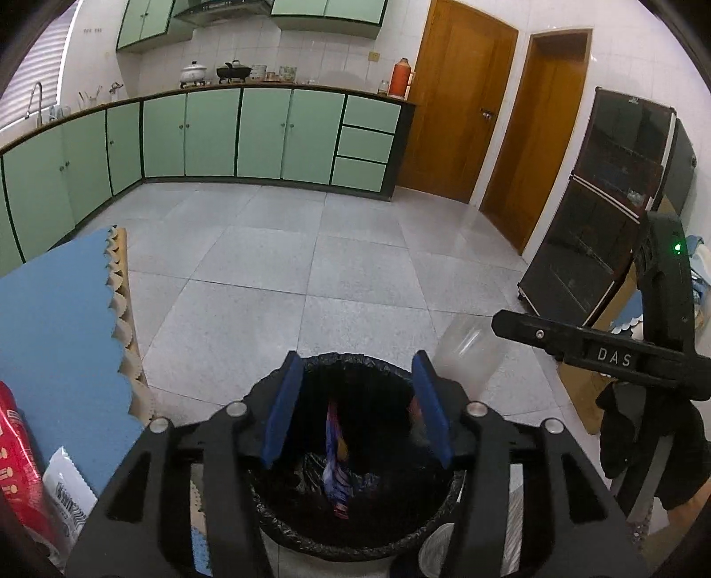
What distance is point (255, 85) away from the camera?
4.436ft

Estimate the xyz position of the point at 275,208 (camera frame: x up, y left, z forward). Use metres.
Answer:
(0.505, 0.501, 1.553)

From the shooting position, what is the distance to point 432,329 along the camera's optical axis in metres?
1.01

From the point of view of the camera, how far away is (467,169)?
7.627 ft

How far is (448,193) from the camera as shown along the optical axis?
98.02 inches

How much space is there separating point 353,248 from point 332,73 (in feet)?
5.47

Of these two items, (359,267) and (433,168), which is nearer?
(359,267)

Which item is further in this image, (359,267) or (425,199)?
(425,199)

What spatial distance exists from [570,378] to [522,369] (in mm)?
257

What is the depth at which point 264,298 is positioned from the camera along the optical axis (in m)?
0.96

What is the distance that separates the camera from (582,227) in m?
0.89

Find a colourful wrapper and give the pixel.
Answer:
(338, 458)

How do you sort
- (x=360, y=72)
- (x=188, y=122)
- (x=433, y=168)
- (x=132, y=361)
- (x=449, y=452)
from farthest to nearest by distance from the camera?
1. (x=433, y=168)
2. (x=360, y=72)
3. (x=188, y=122)
4. (x=132, y=361)
5. (x=449, y=452)

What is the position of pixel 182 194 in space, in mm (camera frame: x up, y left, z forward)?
(691, 1248, 1554)

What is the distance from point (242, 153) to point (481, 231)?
74.59 inches

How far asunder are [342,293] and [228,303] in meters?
0.44

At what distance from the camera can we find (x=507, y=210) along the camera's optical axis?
2092mm

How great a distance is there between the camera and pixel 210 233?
122.5 cm
